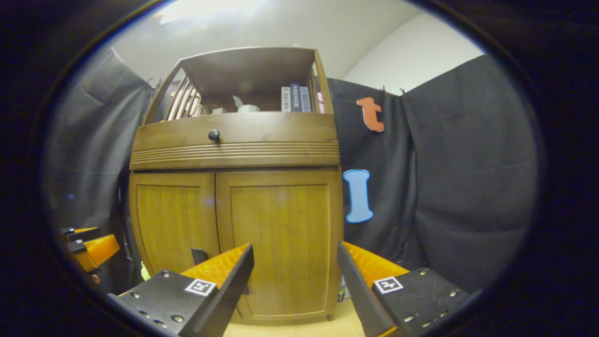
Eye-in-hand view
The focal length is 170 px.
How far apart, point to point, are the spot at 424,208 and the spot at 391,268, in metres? 0.952 m.
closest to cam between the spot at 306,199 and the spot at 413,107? The spot at 306,199.
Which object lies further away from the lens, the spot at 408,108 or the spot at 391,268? The spot at 408,108.
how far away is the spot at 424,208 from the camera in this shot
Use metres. 0.729 m.
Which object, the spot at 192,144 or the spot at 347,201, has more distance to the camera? The spot at 347,201.
